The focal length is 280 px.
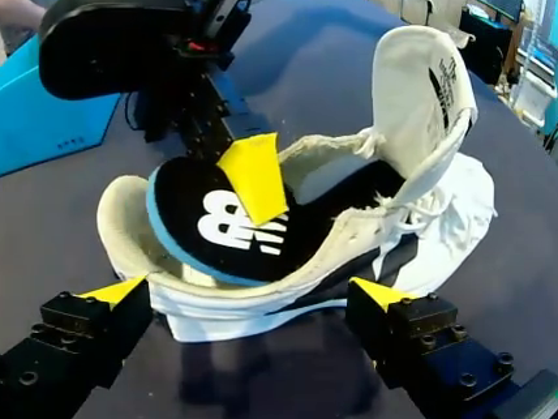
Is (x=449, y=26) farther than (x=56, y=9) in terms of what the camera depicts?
Yes

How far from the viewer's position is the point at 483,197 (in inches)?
6.69

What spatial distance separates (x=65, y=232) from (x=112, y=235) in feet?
0.624

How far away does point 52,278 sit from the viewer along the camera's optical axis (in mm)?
201

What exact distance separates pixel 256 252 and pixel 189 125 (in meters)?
0.078

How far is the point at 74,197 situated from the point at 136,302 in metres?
0.255

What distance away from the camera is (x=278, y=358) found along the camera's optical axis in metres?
0.174

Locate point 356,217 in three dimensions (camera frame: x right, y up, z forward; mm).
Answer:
(32, -4, 111)

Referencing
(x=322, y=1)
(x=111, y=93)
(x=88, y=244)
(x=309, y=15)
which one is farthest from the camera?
(x=322, y=1)

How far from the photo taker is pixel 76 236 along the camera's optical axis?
0.229 meters

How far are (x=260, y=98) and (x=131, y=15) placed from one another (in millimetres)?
254

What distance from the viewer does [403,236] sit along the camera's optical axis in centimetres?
14.5

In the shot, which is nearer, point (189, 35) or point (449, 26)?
point (189, 35)

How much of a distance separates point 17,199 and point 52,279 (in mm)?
177

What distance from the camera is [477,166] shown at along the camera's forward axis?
0.579ft

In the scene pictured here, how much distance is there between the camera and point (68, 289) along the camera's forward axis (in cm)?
19.7

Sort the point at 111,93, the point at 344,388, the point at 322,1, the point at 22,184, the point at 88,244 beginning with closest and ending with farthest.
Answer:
the point at 111,93 → the point at 344,388 → the point at 88,244 → the point at 22,184 → the point at 322,1

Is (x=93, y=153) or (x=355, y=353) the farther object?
(x=93, y=153)

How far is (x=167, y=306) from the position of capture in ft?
0.422

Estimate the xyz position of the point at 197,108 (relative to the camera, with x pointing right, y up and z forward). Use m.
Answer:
(-0.041, 0.051, 0.130)

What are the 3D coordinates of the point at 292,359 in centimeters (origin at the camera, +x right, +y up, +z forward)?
(1.2, -10.5, 17.3)

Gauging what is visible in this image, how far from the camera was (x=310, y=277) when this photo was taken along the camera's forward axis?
0.114 meters

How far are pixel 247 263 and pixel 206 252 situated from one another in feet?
0.058
